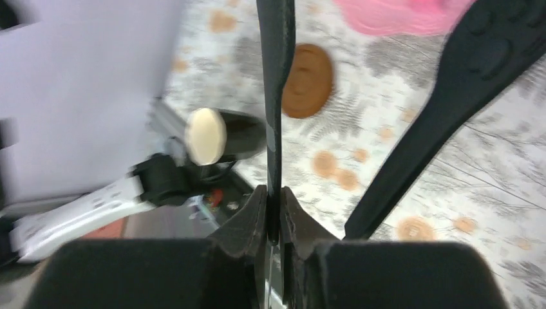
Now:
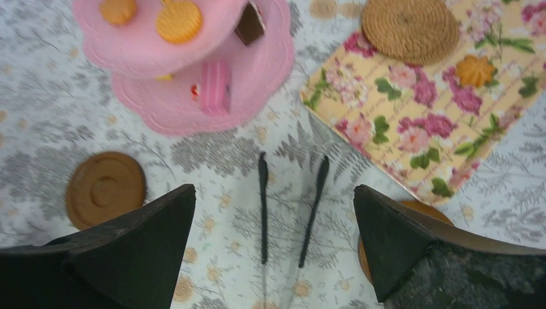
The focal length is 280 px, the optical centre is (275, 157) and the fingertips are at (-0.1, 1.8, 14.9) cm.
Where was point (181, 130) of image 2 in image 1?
[380, 28]
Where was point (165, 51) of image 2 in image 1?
out of view
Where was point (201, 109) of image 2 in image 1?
[410, 3]
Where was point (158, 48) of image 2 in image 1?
out of view
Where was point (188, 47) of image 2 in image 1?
out of view
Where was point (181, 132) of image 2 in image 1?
[379, 30]
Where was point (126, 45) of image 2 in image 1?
out of view
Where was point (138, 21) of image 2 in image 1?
out of view
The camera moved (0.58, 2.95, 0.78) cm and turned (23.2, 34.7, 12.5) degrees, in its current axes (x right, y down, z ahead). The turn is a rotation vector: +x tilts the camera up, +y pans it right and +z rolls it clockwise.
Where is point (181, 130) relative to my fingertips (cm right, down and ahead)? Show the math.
Same point in image 1: (380, 28)
Lens distortion: small
Without the rotation = (380, 28) rotated by (-23.2, -34.7, -12.5) degrees = (186, 153)
Shift in y = 153 - 130 = 23 px
Pixels from centre = 153 - 157 = -4 px
Depth = (focal length * move down - pixels from centre * move ahead) / shift = (280 * 2.95 - (-4) * 0.78) / 23 = (826 - (-3.12)) / 23 = 829.12 / 23 = 36.0 cm
Right of the camera = (x - centre x) * depth / focal length = (181 - 275) * 36.0 / 280 = -12.1 cm
Down from the camera = (y - centre y) * depth / focal length = (130 - 157) * 36.0 / 280 = -3.5 cm
From the fingertips = (right, down, depth) - fingertips = (-12.1, -3.5, 36.0) - (-0.1, 1.8, 14.9) = (-12.0, -5.3, 21.1) cm
Is that point where the fingertips would close? no
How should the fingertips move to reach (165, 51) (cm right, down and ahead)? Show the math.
Same point in image 1: out of view, so can't triangulate
Estimated depth ~ 27.8 cm
Right of the camera = (x - centre x) * depth / focal length = (165 - 275) * 27.8 / 280 = -10.9 cm
Down from the camera = (y - centre y) * depth / focal length = (51 - 157) * 27.8 / 280 = -10.5 cm
From the fingertips = (right, down, depth) - fingertips = (-10.9, -10.5, 27.8) - (-0.1, 1.8, 14.9) = (-10.8, -12.3, 12.9) cm
Is that point where the fingertips would close? no
